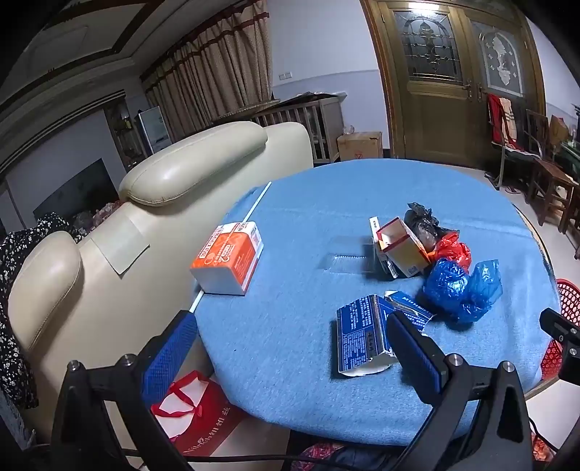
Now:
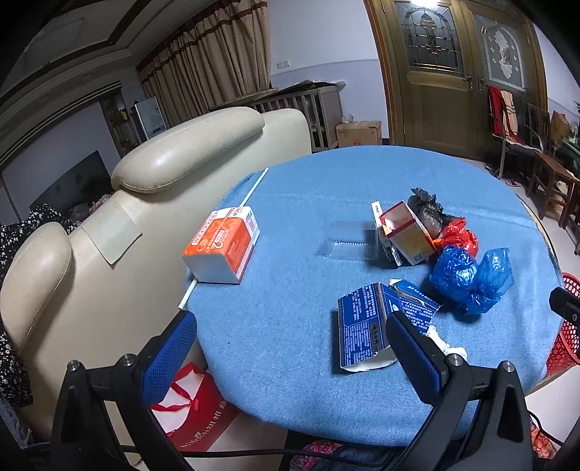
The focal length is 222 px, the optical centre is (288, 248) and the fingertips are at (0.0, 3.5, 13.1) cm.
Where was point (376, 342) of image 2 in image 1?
[371, 349]
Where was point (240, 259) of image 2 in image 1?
[245, 272]
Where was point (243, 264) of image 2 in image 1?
[247, 277]
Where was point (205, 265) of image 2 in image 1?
[212, 277]
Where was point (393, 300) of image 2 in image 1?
[388, 311]
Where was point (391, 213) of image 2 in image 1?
[387, 228]
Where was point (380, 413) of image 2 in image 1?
[375, 415]
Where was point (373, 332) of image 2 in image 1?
[369, 340]
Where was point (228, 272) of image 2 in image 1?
[234, 284]
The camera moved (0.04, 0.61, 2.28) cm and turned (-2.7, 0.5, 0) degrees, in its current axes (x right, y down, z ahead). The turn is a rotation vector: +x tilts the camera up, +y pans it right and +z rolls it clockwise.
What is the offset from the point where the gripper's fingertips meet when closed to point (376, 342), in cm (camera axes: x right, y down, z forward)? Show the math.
Match in image 1: (371, 349)
Lens distortion: too large to triangulate
Depth by eye ≈ 19.3 cm
Right of the camera ≈ 8.7 cm
Down from the camera ≈ 9.3 cm
Offset = (right, down, depth) - fingertips = (8.7, 9.3, 19.3) - (0.0, 3.5, 13.1) = (8.7, 5.8, 6.2) cm
Between the fingers? no
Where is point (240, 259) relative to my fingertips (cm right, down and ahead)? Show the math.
Match in image 1: (245, 272)
Lens distortion: small
With the camera's turn undone = (245, 272) rotated by (2.7, -0.5, 0) degrees = (243, 261)
Disparity in x = 243 - 240 = 3 px, too small to triangulate
Depth by eye ≈ 36.0 cm
Right of the camera ≈ -8.0 cm
Down from the camera ≈ 1.7 cm
Offset = (right, down, depth) - fingertips = (-8.0, 1.7, 36.0) - (0.0, 3.5, 13.1) = (-8.0, -1.8, 22.9) cm
Between the fingers? no
